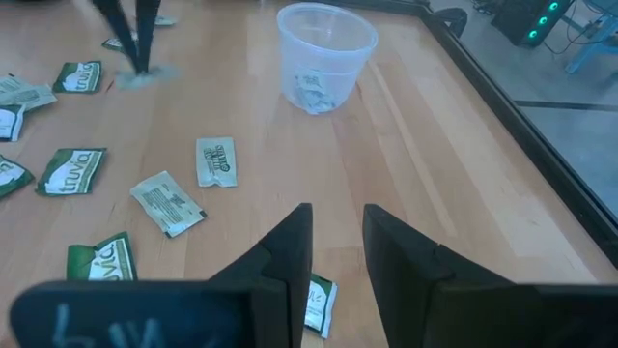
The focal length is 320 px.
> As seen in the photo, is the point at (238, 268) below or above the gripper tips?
Below.
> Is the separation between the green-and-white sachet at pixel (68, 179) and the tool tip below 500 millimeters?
Yes.
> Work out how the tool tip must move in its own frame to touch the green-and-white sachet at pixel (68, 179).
203 millimeters left, 36 millimeters down, 135 millimeters forward.
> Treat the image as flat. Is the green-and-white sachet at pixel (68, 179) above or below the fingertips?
Above.
